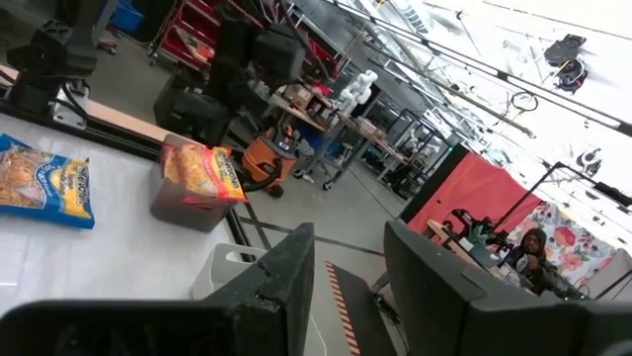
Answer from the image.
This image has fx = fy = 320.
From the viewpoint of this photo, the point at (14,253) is 0.4 m away.
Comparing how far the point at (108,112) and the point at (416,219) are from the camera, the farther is the point at (416,219).
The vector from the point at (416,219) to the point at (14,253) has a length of 4.4 m.
